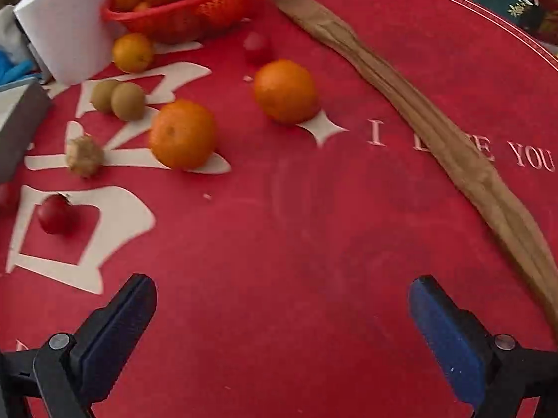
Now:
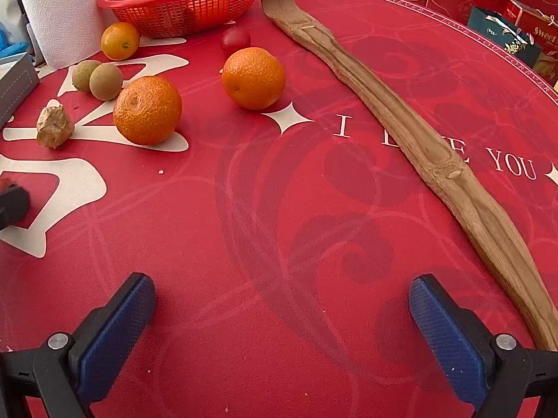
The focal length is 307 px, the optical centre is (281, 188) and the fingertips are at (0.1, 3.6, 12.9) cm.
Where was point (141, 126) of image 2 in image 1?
[183, 155]
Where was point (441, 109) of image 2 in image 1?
[463, 102]
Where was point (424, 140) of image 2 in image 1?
[454, 144]
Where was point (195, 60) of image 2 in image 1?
[217, 68]
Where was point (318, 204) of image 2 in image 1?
[363, 217]
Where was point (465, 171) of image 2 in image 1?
[492, 173]
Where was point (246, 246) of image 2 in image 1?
[302, 265]
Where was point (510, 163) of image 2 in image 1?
[530, 156]
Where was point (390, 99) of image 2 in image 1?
[418, 101]
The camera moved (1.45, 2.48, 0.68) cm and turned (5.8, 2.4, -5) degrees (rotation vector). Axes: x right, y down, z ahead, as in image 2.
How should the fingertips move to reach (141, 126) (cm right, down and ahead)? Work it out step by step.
Same point in image 1: (183, 155)
Lens distortion: too large to triangulate
Depth ≈ 13.9 cm
Right of the camera ≈ -6.9 cm
Down from the camera ≈ -3.1 cm
From the fingertips = (right, down, depth) - fingertips = (-6.9, -3.1, 13.9) - (0.1, 3.6, 12.9) = (-7.0, -6.7, 1.0) cm
If I closed now, would that point be between the fingertips? no
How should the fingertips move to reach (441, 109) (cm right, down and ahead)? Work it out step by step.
Same point in image 1: (463, 102)
Lens distortion: significant, but it mostly cancels in the depth
With the camera's turn undone = (463, 102) rotated by (-5.8, -2.4, 5) degrees = (448, 151)
Shift in y = 151 - 109 = 42 px
Pixels from centre = 151 - 188 = -37 px
Depth = (focal length · move down - pixels from centre · move ahead) / shift = (307 · 2.48 - (-37) · 0.68) / 42 = (761.36 - (-25.16)) / 42 = 786.52 / 42 = 18.7 cm
Right of the camera ≈ 11.1 cm
Down from the camera ≈ -5.5 cm
From the fingertips = (right, down, depth) - fingertips = (11.1, -5.5, 18.7) - (0.1, 3.6, 12.9) = (11.0, -9.1, 5.8) cm
If I closed now, would that point be between the fingertips? no
